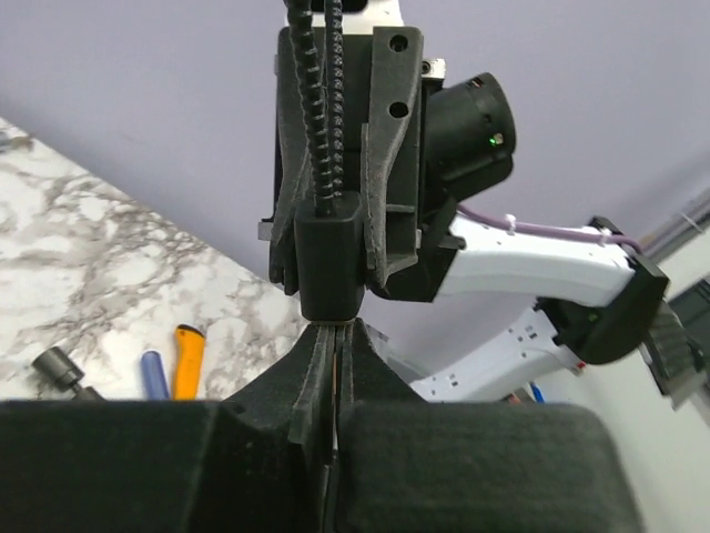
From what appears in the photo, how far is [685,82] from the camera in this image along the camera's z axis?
1.907 feet

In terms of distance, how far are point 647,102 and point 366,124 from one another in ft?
2.010

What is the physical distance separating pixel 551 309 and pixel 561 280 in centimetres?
8.8

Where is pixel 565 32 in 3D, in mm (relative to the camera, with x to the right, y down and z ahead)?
(269, -311, 559)

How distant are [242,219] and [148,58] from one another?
27.3cm

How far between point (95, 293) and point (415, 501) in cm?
61.6

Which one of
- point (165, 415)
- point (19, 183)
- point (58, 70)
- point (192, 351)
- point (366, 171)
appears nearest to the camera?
point (165, 415)

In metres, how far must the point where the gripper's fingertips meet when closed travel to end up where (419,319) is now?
0.719

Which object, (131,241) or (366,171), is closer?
(366,171)

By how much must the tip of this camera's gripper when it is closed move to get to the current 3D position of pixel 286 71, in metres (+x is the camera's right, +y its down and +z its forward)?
(-0.023, -0.102, 0.030)

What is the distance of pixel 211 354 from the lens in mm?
591

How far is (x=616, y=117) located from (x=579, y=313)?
13.91 inches

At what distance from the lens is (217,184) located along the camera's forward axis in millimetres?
718

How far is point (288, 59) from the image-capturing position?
7.09 inches

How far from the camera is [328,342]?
11.6cm

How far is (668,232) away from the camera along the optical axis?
682 mm

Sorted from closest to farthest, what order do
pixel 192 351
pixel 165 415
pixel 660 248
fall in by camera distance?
pixel 165 415 → pixel 192 351 → pixel 660 248

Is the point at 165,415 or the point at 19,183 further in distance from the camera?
the point at 19,183

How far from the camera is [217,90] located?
0.642 m

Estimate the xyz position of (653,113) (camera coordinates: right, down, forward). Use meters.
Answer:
(0.415, -0.222, 0.604)

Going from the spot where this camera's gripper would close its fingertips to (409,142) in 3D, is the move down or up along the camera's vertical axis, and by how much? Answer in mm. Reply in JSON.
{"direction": "up", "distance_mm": 75}

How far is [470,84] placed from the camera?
0.876 ft

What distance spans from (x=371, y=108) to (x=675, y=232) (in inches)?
27.85

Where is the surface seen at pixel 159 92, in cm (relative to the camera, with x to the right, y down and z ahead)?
(-30.0, -26.9, 64.8)

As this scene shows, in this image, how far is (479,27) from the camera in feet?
1.849

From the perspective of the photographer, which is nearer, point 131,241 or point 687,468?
point 131,241

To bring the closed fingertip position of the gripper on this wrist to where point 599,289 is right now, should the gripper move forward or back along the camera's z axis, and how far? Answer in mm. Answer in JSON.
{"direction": "forward", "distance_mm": 239}
